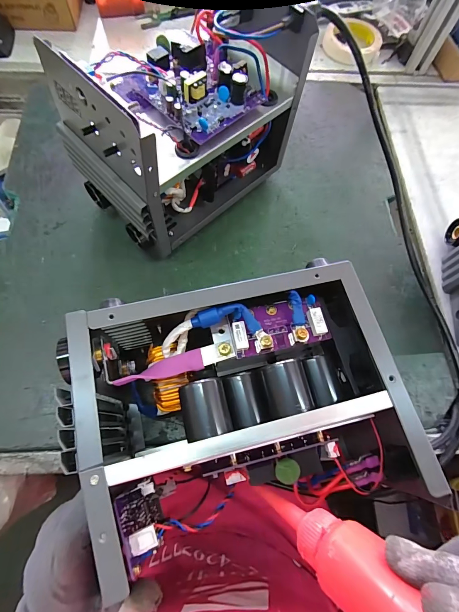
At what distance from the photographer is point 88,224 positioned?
0.438 metres

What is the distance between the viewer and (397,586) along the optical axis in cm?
14.3

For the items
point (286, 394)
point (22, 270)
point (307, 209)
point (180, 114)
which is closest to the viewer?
point (286, 394)

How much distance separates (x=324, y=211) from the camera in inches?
18.15

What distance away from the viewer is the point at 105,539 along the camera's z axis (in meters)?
0.185

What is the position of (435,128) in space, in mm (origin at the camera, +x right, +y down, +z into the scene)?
(361, -313, 547)

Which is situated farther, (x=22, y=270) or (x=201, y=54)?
(x=22, y=270)

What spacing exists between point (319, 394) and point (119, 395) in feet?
0.695

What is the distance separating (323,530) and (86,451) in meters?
0.152

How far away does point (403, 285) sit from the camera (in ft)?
1.399

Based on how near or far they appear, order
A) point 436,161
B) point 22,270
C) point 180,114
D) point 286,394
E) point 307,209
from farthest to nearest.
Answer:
point 436,161
point 307,209
point 22,270
point 180,114
point 286,394

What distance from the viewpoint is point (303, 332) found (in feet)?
0.817

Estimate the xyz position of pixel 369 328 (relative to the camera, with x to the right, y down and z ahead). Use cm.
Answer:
(10.9, 1.7, 24.1)

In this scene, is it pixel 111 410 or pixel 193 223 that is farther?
pixel 193 223

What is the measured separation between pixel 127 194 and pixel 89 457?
244 mm

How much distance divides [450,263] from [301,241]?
0.209 meters

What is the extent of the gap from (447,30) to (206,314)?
2.168ft

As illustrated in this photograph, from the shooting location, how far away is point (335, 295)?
0.283 m

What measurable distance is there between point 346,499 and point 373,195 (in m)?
0.704

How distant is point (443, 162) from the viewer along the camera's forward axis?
522mm

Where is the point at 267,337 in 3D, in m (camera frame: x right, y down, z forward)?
(0.030, 0.025, 0.245)

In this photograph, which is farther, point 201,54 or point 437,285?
point 437,285

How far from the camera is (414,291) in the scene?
1.382 ft
